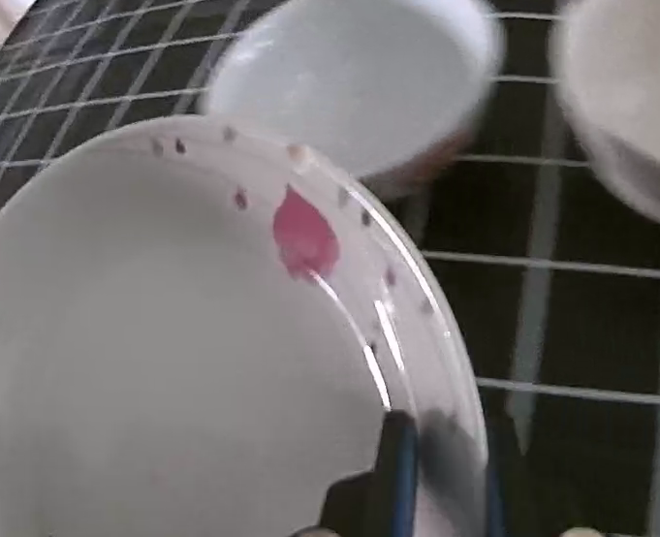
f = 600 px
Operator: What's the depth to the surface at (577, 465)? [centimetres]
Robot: It's 16.9 centimetres away.
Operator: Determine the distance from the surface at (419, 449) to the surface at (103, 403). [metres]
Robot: Straight line: 0.105 metres.
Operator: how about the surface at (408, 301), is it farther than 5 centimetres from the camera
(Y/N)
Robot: Y
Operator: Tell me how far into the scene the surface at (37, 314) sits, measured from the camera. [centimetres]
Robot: Roughly 18.6 centimetres from the viewpoint.
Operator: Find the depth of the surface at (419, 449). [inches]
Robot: 4.8 inches.
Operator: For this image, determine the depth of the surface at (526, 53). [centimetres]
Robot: Its depth is about 26.0 centimetres.
